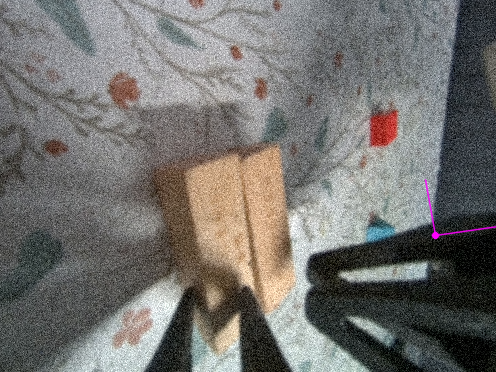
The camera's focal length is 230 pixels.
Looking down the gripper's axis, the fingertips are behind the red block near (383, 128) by 16.0 centimeters.
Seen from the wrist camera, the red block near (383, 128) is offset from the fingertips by 17.2 centimeters to the right.
